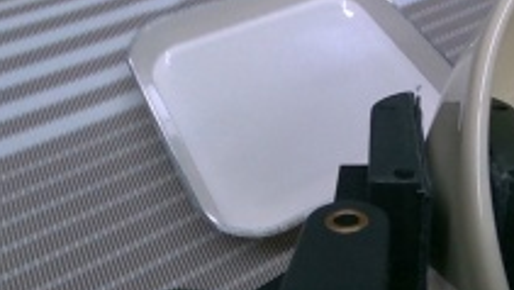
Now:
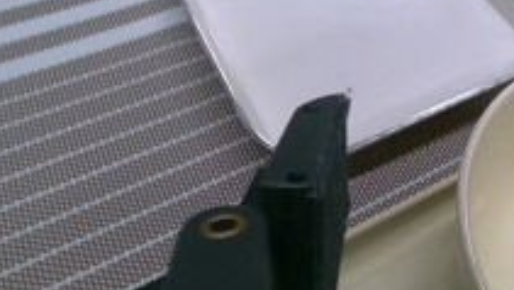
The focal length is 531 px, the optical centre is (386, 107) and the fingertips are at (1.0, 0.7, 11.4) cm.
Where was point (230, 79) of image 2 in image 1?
[183, 159]
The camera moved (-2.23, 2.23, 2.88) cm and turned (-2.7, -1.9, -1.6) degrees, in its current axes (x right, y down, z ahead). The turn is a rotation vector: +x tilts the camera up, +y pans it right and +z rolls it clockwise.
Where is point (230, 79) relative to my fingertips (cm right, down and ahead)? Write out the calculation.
In image 1: (183, 159)
Lens distortion: small
Corrected for the turn = (183, 159) rotated by (2.7, 1.9, 1.6) degrees = (203, 128)
Parallax in y = 128 - 79 = 49 px
Pixels from centre = 128 - 107 = 21 px
Depth = (focal length × move down - pixels from centre × move ahead) / parallax = (531 × 2.23 - 21 × 2.88) / 49 = (1184.13 - 60.48) / 49 = 1123.65 / 49 = 22.9 cm
Right of the camera = (x - centre x) × depth / focal length = (230 - 386) × 22.9 / 531 = -6.7 cm
Down from the camera = (y - centre y) × depth / focal length = (79 - 107) × 22.9 / 531 = -1.2 cm
From the fingertips = (right, down, depth) - fingertips = (-6.7, -1.2, 22.9) - (1.0, 0.7, 11.4) = (-7.7, -1.9, 11.5) cm
Between the fingers? no
